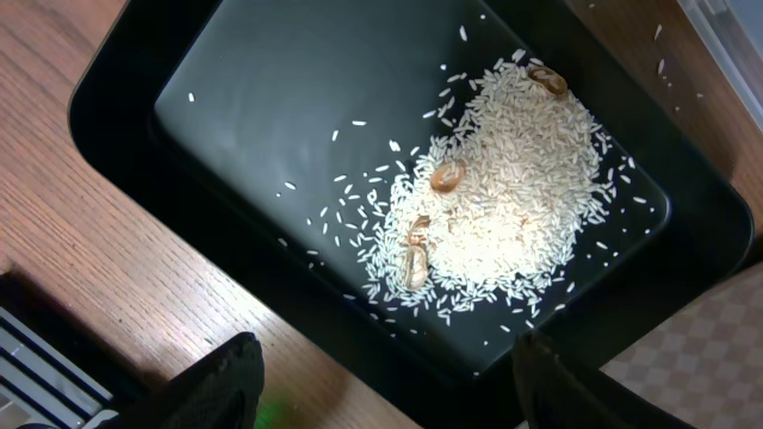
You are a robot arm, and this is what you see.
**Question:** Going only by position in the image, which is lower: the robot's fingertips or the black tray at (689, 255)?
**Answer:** the robot's fingertips

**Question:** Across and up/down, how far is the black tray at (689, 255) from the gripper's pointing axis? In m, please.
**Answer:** right 0.151, then down 0.029

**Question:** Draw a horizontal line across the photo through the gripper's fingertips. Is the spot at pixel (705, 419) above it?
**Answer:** no

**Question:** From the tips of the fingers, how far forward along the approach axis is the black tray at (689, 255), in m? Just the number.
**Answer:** 0.090

